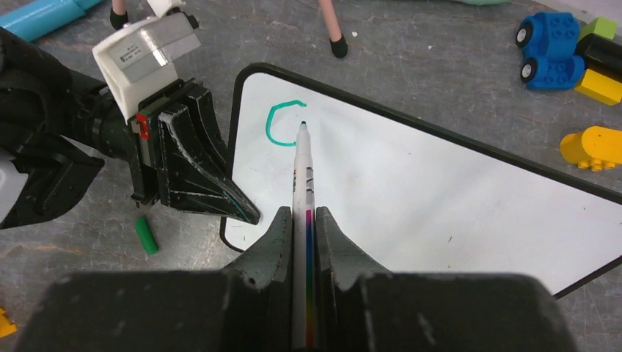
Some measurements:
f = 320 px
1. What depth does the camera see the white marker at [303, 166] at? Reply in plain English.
15.2 centimeters.
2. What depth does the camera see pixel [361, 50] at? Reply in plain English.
40.2 centimeters.
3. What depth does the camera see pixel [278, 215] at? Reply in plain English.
13.0 centimeters.
